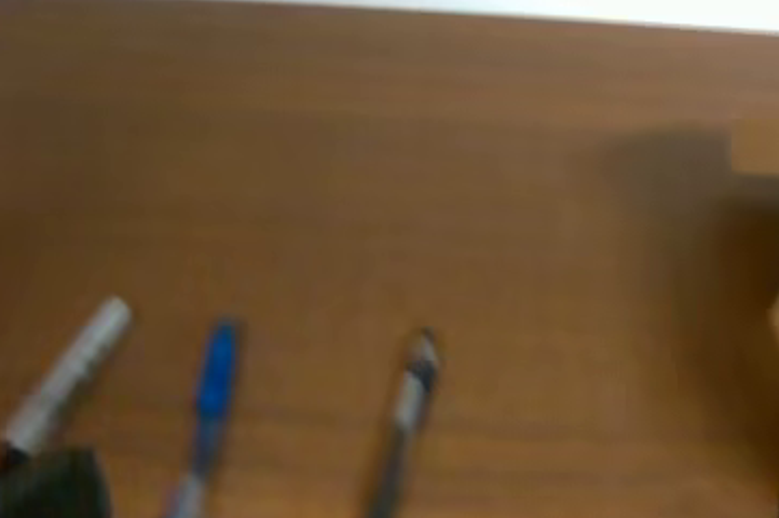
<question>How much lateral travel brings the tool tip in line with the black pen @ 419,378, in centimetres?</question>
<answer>left 1.8cm</answer>
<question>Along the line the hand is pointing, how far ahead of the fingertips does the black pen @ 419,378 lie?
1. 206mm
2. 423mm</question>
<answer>1</answer>
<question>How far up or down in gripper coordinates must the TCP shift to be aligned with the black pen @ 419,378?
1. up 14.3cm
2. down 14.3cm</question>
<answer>2</answer>
